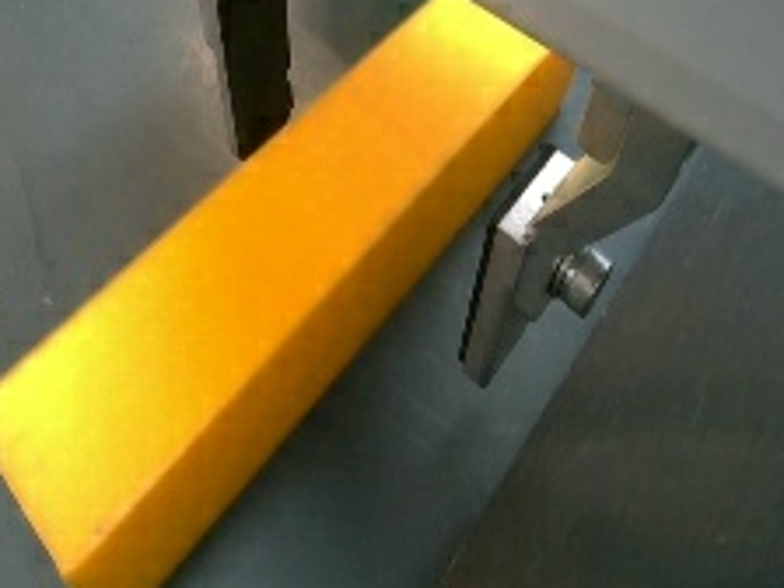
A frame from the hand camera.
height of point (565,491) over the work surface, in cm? 2.2
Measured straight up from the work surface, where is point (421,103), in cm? 3.7
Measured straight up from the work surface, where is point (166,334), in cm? 3.6
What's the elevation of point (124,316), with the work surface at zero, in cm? 3.6
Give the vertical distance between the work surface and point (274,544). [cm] 0.0
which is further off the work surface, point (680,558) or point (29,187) point (680,558)
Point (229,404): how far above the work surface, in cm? 3.5
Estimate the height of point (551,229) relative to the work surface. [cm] 6.7
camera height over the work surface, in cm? 14.0
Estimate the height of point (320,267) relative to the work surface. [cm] 3.6
